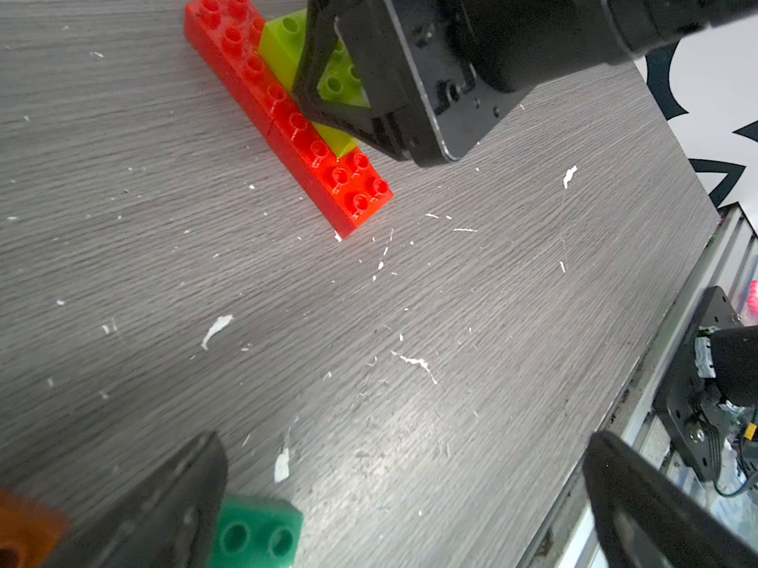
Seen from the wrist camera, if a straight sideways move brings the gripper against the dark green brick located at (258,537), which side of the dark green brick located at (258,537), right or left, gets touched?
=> Right.
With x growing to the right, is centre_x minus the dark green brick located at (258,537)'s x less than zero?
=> No.
